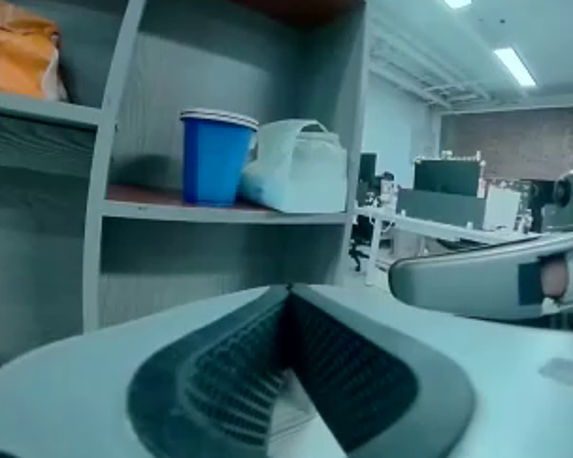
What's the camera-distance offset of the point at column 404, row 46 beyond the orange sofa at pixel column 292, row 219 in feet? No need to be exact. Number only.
Not in frame

